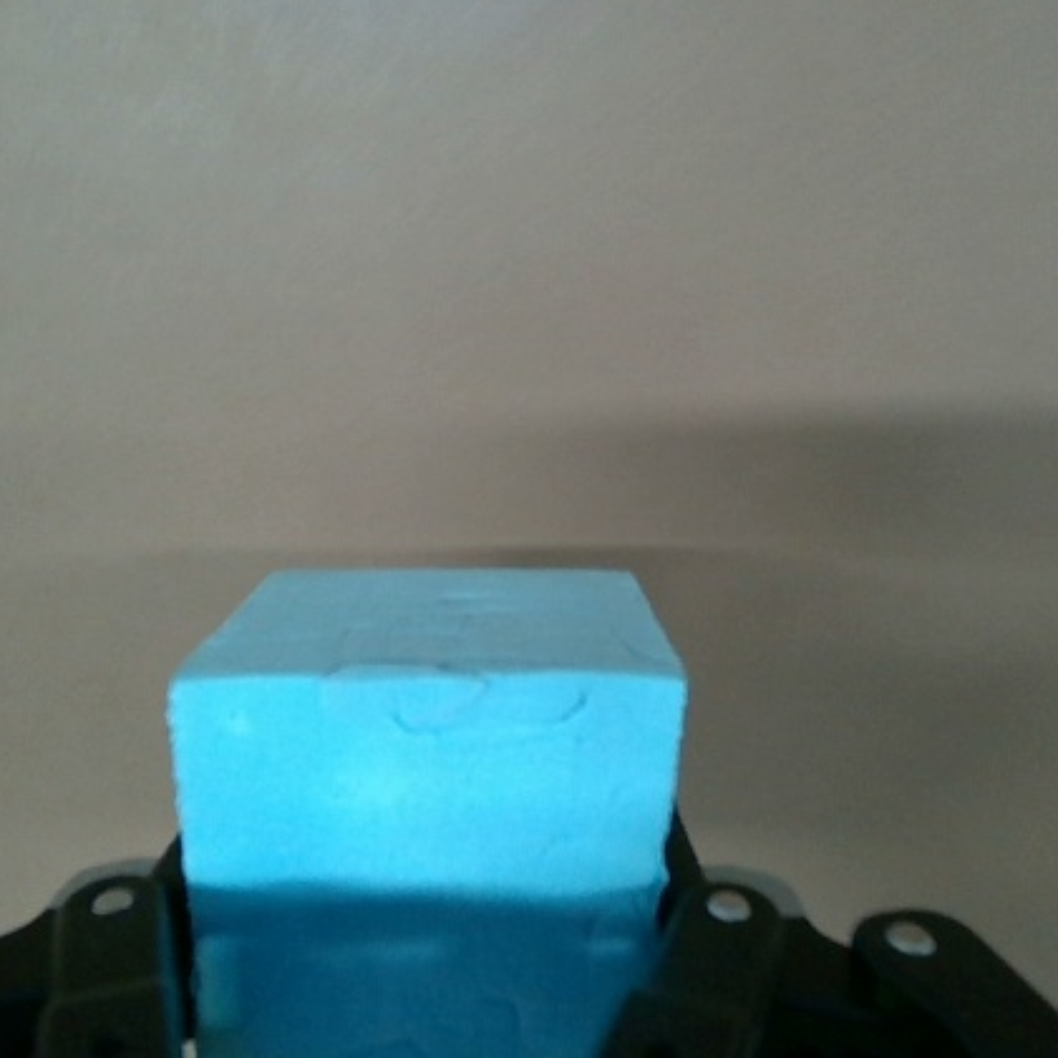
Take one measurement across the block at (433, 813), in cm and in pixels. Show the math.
Physical span ≈ 6.0 cm
Edge pixels: (180, 813), (668, 813)
Apparent span = 668 - 180 = 488 px
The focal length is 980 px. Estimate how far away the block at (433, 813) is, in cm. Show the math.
Distance = focal length × physical span / apparent span = 980 × 6.0 / 488 = 12.0 cm
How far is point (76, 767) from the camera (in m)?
0.256
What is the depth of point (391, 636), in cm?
13.2
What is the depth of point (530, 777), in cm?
12.0
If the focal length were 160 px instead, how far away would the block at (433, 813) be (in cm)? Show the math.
Distance = focal length × physical span / apparent span = 160 × 6.0 / 488 = 2.0 cm
